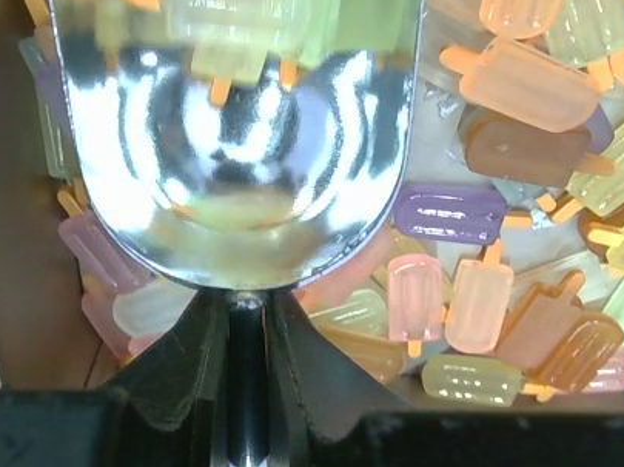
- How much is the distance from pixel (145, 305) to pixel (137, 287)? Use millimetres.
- approx 7mm
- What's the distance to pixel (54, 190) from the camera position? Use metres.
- That's 0.140m.
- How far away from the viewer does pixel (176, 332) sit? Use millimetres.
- 109mm from the camera.
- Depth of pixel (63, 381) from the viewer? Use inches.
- I'd estimate 6.0in.
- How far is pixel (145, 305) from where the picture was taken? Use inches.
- Looks like 6.6in.
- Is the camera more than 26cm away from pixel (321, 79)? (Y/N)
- N
